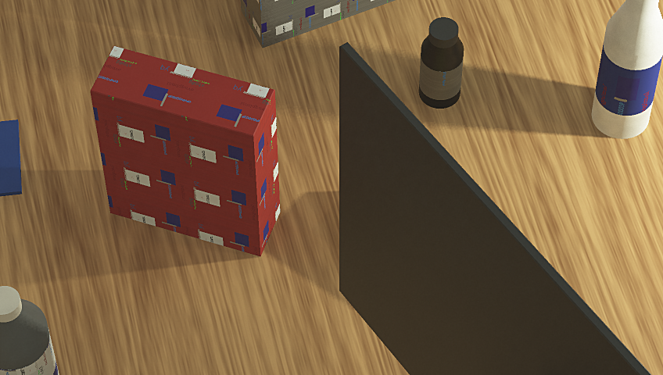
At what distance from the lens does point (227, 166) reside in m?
1.889

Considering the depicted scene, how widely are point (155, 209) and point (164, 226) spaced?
0.027 metres

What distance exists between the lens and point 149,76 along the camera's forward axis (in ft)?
6.145

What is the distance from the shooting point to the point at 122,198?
2000 millimetres

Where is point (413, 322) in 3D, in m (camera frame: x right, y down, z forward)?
(0.072, 0.118, 1.760)

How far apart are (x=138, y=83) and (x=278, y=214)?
23.7 centimetres

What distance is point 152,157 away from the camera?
192.0 cm

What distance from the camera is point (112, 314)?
6.440 ft

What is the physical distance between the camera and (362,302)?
1852 mm

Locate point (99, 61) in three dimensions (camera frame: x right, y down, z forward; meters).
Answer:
(-0.247, -0.135, 2.143)

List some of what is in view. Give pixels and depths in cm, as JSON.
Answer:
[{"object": "bottle", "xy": [441, 64], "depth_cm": 204.5}]

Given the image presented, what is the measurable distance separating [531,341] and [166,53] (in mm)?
728

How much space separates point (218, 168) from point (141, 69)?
0.118m

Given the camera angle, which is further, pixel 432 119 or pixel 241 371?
pixel 432 119

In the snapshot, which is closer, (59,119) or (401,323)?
(401,323)

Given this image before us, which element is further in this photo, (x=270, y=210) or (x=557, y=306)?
(x=270, y=210)

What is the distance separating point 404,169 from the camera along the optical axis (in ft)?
5.260

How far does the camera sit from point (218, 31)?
2.166 meters
